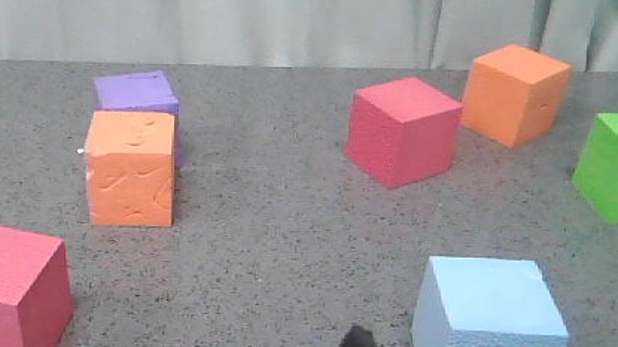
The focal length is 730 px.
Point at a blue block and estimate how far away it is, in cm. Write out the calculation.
Location: (490, 337)
Opposite edges: (412, 329), (567, 337)
Apparent size = √((567 - 412)² + (337 - 329)²) = 155 px
Real size ≈ 8.7 cm
Distance from the camera = focal length × real size / apparent size = 730 × 8.7 / 155 = 41.0 cm
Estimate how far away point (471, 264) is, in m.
0.41
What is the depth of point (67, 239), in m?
0.52
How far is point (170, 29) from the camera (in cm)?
74.2
